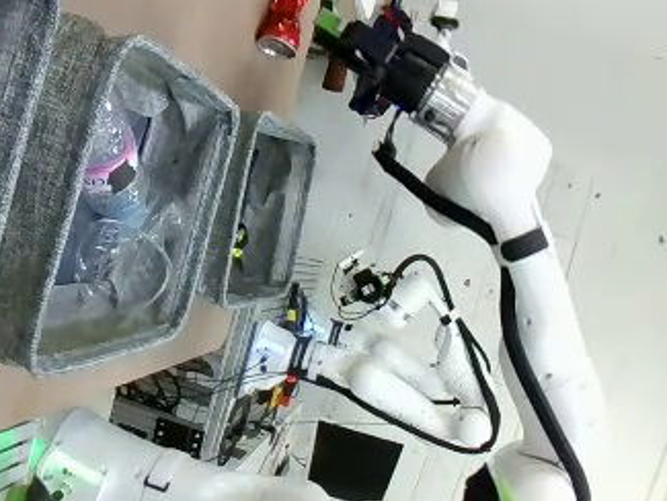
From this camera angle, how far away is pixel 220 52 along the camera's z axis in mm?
796

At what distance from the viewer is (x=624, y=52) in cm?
388.9

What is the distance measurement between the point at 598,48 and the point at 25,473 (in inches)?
154.06

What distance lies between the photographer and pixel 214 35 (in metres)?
0.765

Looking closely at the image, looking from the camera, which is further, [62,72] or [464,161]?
[464,161]

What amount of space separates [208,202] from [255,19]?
1.002 ft

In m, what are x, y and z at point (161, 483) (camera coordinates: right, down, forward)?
(-0.221, 0.305, 0.925)

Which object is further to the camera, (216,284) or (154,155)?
(216,284)

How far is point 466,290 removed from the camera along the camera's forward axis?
4.011m

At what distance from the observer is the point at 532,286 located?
2.735ft

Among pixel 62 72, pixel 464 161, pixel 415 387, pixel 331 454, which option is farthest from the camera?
pixel 331 454

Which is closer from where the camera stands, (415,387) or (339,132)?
(415,387)

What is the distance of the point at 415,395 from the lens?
87.64 inches

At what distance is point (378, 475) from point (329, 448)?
0.228 m

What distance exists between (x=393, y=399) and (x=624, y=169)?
7.967ft

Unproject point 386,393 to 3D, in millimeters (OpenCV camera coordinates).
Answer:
(166, 424, 2215)

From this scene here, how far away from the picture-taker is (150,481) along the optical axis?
3.039 ft

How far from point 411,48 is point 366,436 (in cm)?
222.2

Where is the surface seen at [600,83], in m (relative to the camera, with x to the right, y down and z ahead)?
(1.523, -0.945, 3.984)

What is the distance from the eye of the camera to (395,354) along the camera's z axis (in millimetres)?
2318

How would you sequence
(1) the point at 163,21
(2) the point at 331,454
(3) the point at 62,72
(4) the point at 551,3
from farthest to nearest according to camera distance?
(4) the point at 551,3 > (2) the point at 331,454 > (1) the point at 163,21 > (3) the point at 62,72

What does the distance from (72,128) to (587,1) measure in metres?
3.473

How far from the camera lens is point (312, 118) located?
414.4cm
